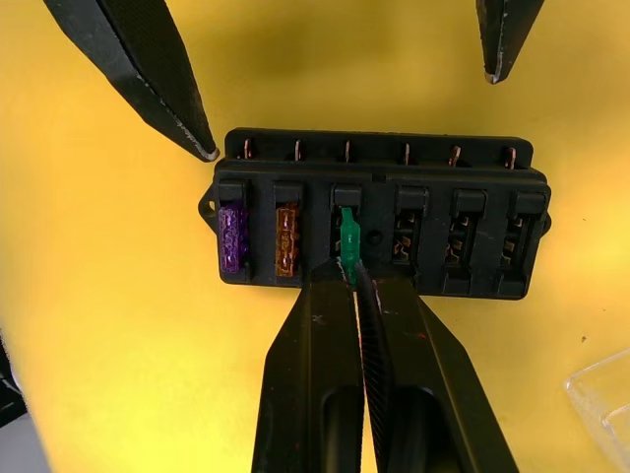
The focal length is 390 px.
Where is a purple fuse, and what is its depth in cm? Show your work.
Position in the image: (232, 216)
Edges: (231, 204), (234, 272)
Size in pixels = √((234 − 231)² + (272 − 204)²) = 68 px
Physical size ≈ 2.0 cm
Depth = focal length × physical size / size in pixels = 390 × 2.0 / 68 = 11.5 cm
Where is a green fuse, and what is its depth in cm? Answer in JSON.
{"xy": [350, 231], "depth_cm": 10.2}
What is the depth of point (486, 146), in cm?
11.1
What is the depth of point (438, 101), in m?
0.128
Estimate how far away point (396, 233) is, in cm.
10.8
